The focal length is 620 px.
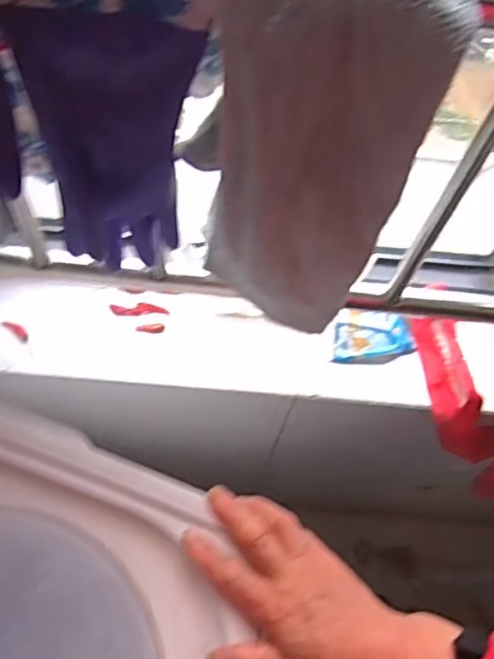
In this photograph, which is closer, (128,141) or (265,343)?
(128,141)

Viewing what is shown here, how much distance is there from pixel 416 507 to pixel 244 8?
3.894ft

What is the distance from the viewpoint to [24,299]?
0.767 metres

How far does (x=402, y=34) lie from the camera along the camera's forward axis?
0.348m

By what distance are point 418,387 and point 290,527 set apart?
0.374 metres

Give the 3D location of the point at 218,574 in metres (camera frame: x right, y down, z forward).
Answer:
(-0.020, 0.167, 0.421)

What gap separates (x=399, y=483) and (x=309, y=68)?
111.6 centimetres

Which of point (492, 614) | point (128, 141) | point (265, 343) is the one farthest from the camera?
point (492, 614)

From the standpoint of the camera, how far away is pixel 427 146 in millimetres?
867

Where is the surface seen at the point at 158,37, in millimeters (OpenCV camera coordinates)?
(-53, -172, 369)

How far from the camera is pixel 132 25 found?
0.363m

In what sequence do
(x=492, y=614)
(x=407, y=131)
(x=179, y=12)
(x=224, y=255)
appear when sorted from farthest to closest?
(x=492, y=614), (x=224, y=255), (x=407, y=131), (x=179, y=12)

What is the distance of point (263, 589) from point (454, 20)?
0.355 m

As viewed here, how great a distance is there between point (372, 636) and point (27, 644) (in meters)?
0.228

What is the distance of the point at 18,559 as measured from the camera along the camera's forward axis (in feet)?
1.418

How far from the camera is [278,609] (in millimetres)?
400

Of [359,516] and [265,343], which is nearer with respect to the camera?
[265,343]

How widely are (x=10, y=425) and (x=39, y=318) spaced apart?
0.332 meters

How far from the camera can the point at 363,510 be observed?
4.457 ft

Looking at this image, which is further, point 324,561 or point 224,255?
point 224,255

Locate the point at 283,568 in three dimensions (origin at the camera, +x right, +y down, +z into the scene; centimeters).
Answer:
(2.5, 16.4, 42.4)

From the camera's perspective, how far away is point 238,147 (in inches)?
16.66

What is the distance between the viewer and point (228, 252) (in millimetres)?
523
